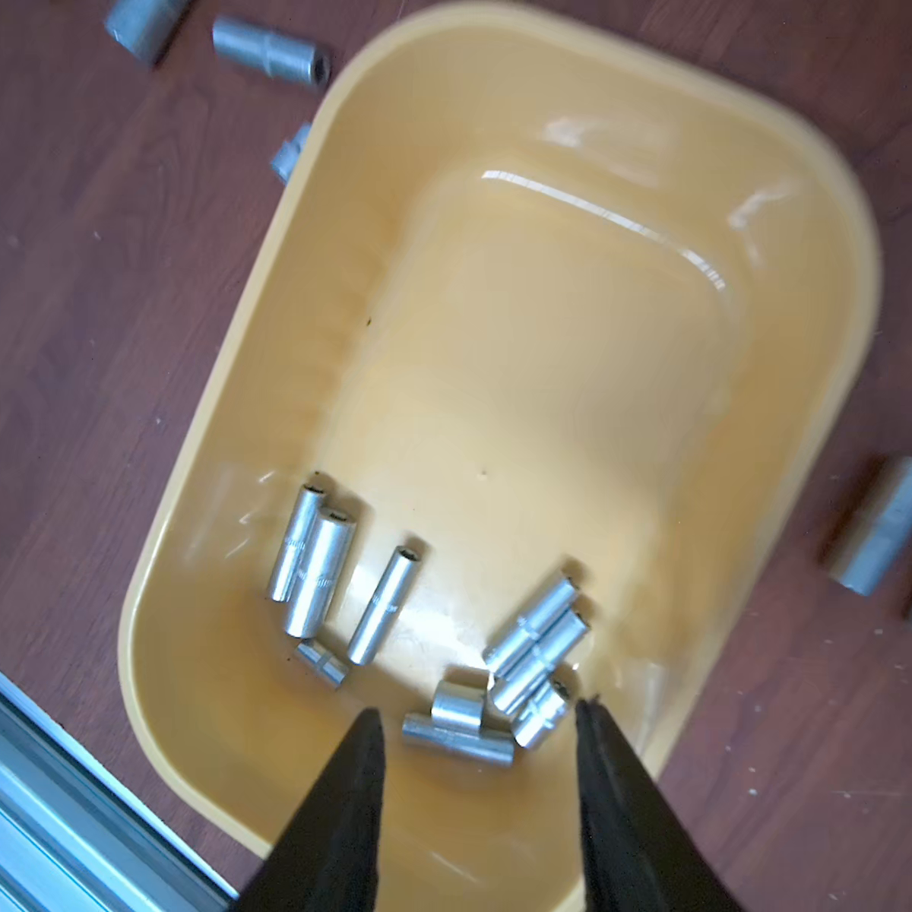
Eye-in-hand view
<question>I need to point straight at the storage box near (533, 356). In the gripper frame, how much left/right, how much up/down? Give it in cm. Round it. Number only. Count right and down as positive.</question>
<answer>[1, -3]</answer>
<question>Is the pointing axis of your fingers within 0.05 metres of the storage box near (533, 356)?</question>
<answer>Yes.</answer>
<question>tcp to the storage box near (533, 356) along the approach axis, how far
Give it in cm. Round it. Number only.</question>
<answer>13</answer>
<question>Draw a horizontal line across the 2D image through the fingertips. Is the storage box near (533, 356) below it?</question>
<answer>No.</answer>
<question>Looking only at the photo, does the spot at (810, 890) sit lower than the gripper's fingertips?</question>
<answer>Yes.</answer>
